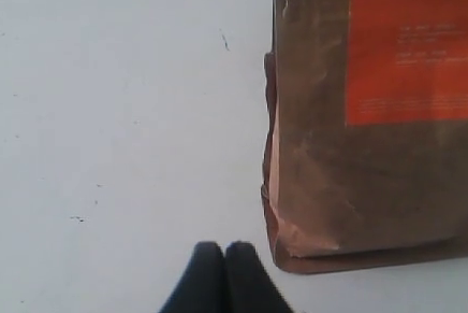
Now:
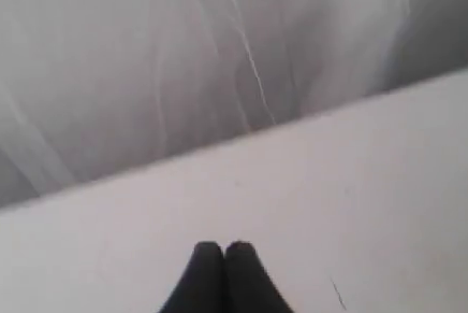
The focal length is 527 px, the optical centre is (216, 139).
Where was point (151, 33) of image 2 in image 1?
out of view
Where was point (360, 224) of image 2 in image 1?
out of view
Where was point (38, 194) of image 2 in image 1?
out of view
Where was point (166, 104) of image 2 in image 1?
out of view
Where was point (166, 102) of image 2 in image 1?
out of view
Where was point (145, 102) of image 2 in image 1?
out of view
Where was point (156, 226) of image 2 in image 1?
out of view
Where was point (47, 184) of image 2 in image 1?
out of view
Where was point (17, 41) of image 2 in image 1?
out of view
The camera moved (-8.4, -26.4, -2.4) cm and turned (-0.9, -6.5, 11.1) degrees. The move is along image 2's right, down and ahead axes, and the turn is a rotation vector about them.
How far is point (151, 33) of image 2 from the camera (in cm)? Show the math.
Match in image 1: out of view, so can't triangulate
Depth: about 62.9 cm
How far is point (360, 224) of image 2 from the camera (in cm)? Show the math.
Match in image 1: out of view, so can't triangulate
Depth: about 55.7 cm
